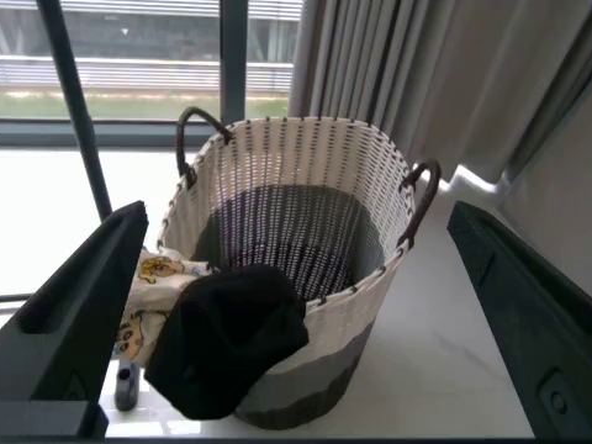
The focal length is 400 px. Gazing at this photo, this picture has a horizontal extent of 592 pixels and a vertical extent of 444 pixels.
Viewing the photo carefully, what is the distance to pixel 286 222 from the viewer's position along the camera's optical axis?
85.8 cm

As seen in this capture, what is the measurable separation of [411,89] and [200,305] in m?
0.986

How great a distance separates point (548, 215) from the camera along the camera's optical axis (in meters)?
1.169

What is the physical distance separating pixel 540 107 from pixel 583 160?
20.6 cm

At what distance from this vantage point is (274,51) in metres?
1.242

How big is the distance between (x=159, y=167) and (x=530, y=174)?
3.730 feet

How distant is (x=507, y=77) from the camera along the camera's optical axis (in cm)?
116.4

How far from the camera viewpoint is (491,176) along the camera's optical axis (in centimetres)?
133.5

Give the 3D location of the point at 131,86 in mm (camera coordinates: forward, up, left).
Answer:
(1271, 445, 541)

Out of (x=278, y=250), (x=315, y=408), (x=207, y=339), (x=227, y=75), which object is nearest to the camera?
(x=207, y=339)

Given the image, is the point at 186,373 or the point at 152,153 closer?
the point at 186,373

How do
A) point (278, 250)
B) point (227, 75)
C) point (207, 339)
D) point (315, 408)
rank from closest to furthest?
point (207, 339) < point (315, 408) < point (278, 250) < point (227, 75)

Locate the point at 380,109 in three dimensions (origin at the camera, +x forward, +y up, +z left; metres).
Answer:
(1.143, 0.318, -0.236)

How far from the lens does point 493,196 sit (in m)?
1.360

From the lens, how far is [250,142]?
28.17 inches

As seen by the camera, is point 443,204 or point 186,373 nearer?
point 186,373

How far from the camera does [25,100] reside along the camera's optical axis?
124.2cm

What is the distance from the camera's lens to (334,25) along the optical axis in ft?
3.320

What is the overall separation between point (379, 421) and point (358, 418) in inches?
1.61

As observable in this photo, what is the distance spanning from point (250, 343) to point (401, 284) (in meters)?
0.754

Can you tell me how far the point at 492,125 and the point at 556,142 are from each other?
0.174 m

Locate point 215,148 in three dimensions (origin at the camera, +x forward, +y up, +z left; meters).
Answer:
(0.646, 0.120, 0.132)

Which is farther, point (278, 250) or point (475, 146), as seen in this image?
point (475, 146)
